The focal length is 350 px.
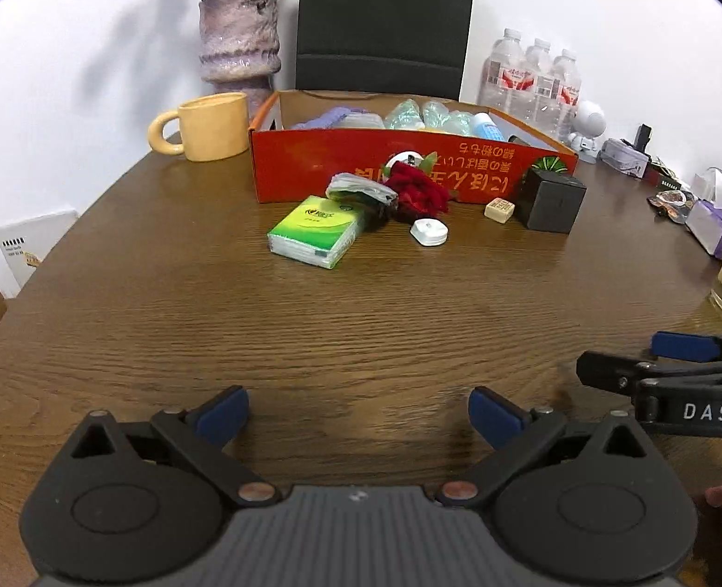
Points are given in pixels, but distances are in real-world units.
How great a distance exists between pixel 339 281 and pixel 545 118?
0.610m

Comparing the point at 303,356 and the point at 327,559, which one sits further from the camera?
the point at 303,356

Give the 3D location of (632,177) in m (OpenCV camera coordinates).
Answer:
(0.628, -0.275, 0.589)

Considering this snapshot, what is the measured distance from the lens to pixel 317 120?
1.246 feet

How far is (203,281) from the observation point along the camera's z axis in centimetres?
21.6

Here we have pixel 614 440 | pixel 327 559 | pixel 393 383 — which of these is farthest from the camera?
pixel 393 383

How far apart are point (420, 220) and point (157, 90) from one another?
59.1 centimetres

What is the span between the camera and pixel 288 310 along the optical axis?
200 mm

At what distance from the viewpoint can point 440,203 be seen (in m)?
0.262

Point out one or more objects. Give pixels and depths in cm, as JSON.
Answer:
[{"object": "wooden table", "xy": [317, 316], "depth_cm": 19.8}, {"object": "green tissue pack", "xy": [314, 231], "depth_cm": 23.3}, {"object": "orange box", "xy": [301, 165], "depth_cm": 27.7}]

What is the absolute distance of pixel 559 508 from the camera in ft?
0.154

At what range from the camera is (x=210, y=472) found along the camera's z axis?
2.48 inches

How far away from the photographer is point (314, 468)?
0.430ft

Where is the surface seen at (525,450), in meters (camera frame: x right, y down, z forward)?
(0.040, 0.037, 0.071)

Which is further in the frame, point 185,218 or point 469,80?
point 469,80

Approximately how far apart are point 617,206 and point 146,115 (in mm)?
845

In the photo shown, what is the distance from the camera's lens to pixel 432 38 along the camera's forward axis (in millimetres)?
405

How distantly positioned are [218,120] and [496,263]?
0.351m
